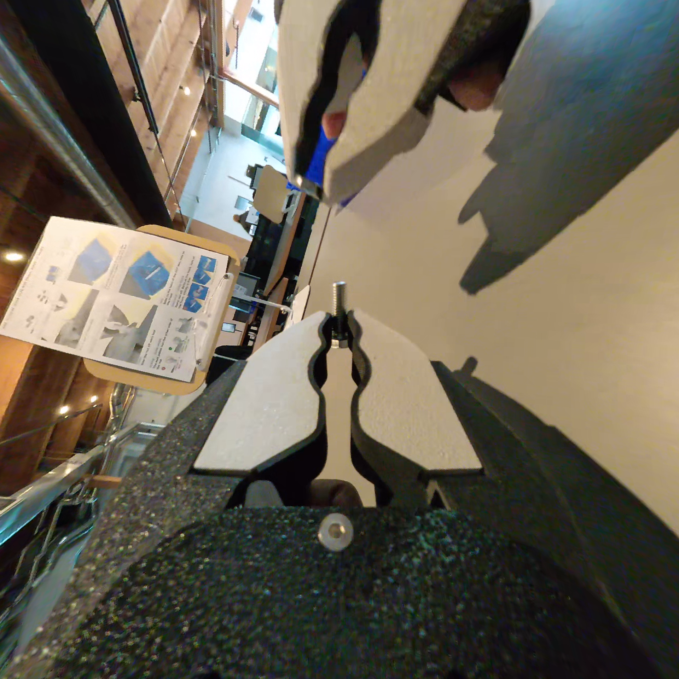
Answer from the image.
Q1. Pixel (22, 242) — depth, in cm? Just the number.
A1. 331.7

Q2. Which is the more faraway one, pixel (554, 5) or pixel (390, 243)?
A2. pixel (390, 243)

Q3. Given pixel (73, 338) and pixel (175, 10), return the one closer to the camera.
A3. pixel (73, 338)

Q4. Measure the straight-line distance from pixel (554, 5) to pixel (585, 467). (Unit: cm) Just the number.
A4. 25.2

